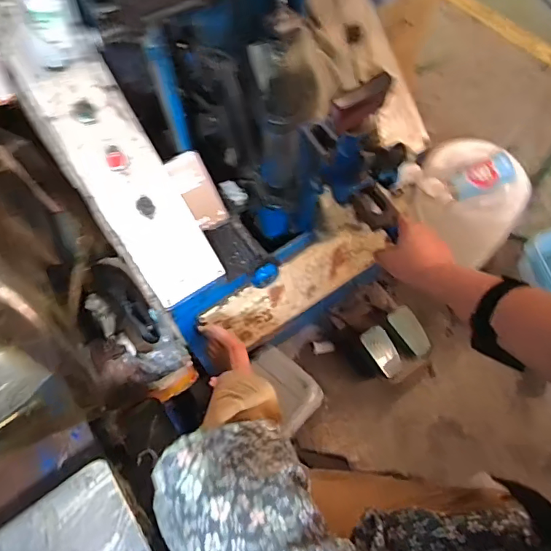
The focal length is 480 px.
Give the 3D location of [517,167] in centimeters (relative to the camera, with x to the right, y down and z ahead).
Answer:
(65.6, -29.2, 129.2)

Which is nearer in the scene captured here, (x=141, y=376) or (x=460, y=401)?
(x=141, y=376)

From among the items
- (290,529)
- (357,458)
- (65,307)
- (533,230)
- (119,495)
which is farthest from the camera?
(533,230)

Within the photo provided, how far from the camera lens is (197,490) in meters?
0.470

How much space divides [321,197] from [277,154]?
11.8 centimetres

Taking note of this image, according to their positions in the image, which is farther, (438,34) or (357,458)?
(438,34)

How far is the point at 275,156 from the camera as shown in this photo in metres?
0.885

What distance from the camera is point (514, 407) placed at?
4.421ft

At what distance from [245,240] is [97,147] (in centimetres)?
32.1

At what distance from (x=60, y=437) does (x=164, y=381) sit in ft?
1.273

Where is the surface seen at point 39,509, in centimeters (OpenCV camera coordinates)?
(-30.5, 30.3, 61.6)

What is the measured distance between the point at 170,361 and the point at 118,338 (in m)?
0.136

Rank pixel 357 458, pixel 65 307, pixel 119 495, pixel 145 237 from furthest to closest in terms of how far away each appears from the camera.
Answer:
pixel 357 458
pixel 65 307
pixel 145 237
pixel 119 495

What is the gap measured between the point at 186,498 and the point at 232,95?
2.383 ft

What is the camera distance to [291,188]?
934mm

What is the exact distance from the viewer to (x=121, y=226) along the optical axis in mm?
823

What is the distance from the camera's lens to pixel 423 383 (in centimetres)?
147.6

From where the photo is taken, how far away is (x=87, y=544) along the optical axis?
588 mm

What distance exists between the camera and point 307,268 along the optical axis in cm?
108.0

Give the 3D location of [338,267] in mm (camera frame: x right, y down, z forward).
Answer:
(157, -21, 1183)

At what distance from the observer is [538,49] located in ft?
6.638

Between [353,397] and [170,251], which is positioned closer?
[170,251]

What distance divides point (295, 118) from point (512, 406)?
42.13 inches
